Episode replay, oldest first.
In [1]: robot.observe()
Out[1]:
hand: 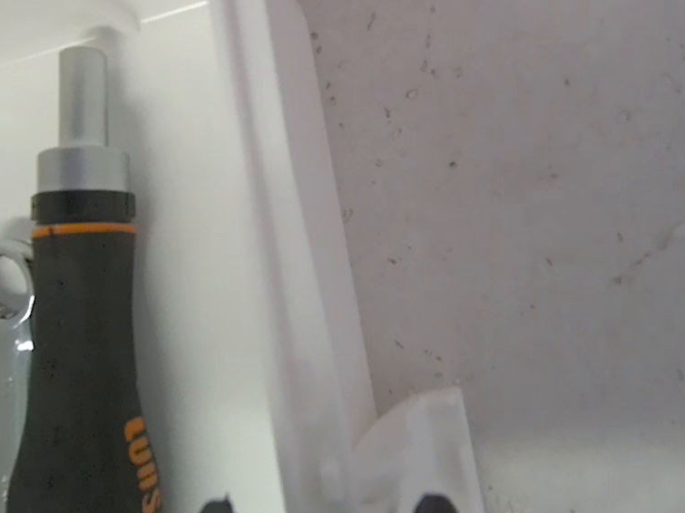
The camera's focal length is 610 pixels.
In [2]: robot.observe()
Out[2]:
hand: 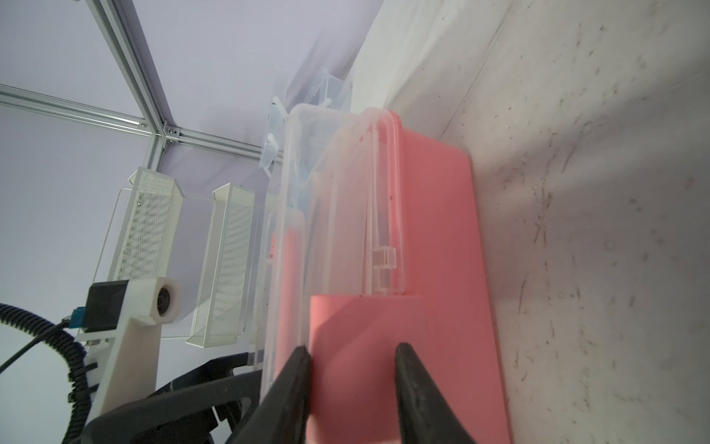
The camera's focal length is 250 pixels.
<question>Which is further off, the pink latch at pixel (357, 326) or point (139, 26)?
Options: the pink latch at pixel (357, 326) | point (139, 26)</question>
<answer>point (139, 26)</answer>
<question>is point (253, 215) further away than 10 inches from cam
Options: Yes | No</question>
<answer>Yes</answer>
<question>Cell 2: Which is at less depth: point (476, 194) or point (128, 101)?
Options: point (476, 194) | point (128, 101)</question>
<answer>point (476, 194)</answer>
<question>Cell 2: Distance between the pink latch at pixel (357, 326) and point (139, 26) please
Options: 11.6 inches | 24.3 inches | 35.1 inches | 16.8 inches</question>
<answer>24.3 inches</answer>
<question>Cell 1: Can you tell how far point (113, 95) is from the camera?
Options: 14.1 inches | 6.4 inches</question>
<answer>6.4 inches</answer>
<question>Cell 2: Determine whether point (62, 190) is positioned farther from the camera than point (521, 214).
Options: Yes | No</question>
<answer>Yes</answer>
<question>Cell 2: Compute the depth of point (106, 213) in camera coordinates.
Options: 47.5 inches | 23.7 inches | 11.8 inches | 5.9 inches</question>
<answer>23.7 inches</answer>
